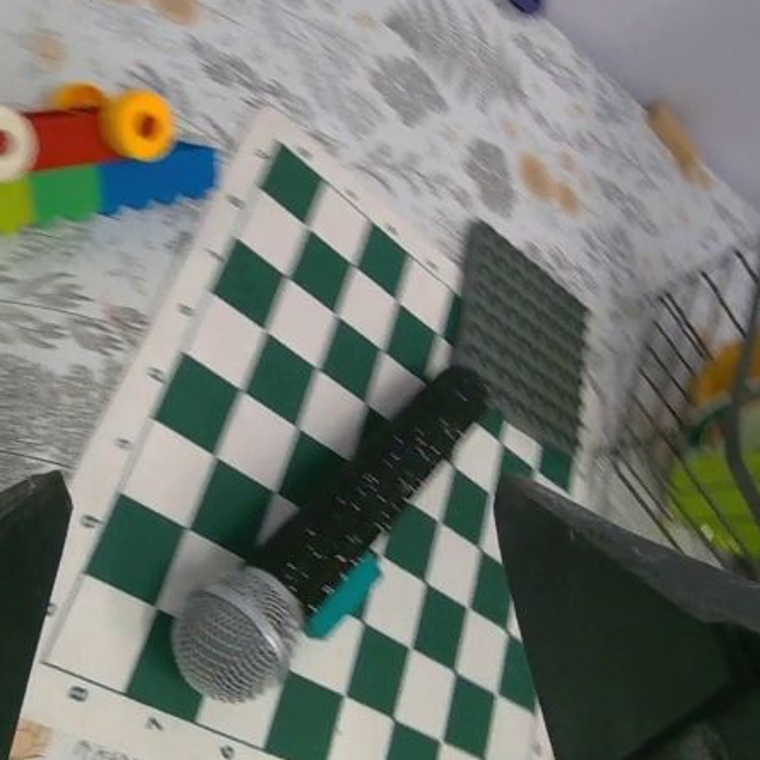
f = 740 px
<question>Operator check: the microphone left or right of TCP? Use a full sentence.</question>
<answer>Compared with the jaws, the microphone is off to the left.</answer>
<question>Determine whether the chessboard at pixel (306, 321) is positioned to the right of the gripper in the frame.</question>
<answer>yes</answer>
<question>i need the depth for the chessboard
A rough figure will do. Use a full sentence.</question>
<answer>From the lens, the chessboard is about 40cm away.</answer>
